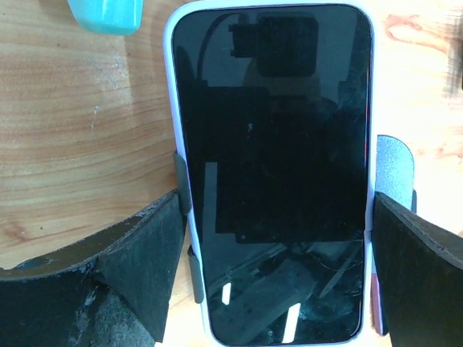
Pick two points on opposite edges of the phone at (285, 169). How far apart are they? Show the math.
True size ~ 6.9 cm
Edges: (187, 172), (374, 168)
Size in the image = sqrt((374 - 187)**2 + (172 - 168)**2) = 187 px
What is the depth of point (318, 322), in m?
0.148
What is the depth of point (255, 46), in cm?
11.5
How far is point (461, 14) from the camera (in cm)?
30.8
